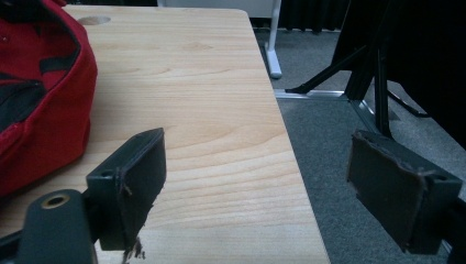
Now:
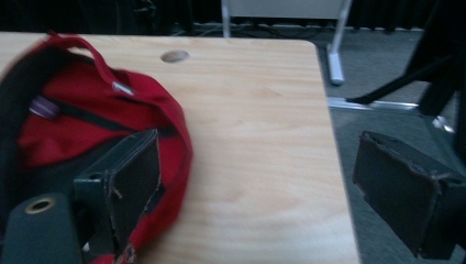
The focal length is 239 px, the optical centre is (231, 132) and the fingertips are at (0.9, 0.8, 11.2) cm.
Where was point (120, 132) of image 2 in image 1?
[8, 81]
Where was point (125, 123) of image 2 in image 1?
[14, 72]
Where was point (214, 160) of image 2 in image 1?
[136, 102]
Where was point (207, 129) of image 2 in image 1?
[128, 77]
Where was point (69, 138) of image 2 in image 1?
out of view
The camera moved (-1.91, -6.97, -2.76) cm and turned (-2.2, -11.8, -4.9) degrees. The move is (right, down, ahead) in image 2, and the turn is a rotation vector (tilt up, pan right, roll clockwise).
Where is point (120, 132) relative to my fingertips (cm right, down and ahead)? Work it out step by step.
In image 1: (8, 81)
Lens distortion: small
Corrected for the turn = (8, 81) rotated by (2.2, 11.8, 4.9) degrees = (89, 65)
Disparity in y = 65 - 132 = -67 px
Pixels from centre = 65 - 132 = -67 px
Depth = (focal length * move down - pixels from centre * move ahead) / disparity = (239 * (-6.97) - (-67) * (-2.76)) / (-67) = (-1665.83 - 184.92) / (-67) = -1850.75 / (-67) = 27.6 cm
Right of the camera ≈ -13.0 cm
Down from the camera ≈ 0.0 cm
From the fingertips = (right, down, depth) - fingertips = (-13.0, 0.0, 27.6) - (0.9, 0.8, 11.2) = (-13.9, -0.8, 16.4) cm
Between the fingers? no
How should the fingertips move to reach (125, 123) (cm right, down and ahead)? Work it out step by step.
In image 1: (14, 72)
Lens distortion: small
Corrected for the turn = (14, 72) rotated by (2.2, 11.8, 4.9) degrees = (94, 57)
Disparity in y = 57 - 123 = -66 px
Pixels from centre = 57 - 132 = -75 px
Depth = (focal length * move down - pixels from centre * move ahead) / disparity = (239 * (-6.97) - (-75) * (-2.76)) / (-66) = (-1665.83 - 207) / (-66) = -1872.83 / (-66) = 28.4 cm
Right of the camera = (x - centre x) * depth / focal length = (125 - 231) * 28.4 / 239 = -12.6 cm
Down from the camera = (y - centre y) * depth / focal length = (123 - 132) * 28.4 / 239 = -1.1 cm
From the fingertips = (right, down, depth) - fingertips = (-12.6, -1.1, 28.4) - (0.9, 0.8, 11.2) = (-13.5, -1.9, 17.2) cm
Between the fingers? no
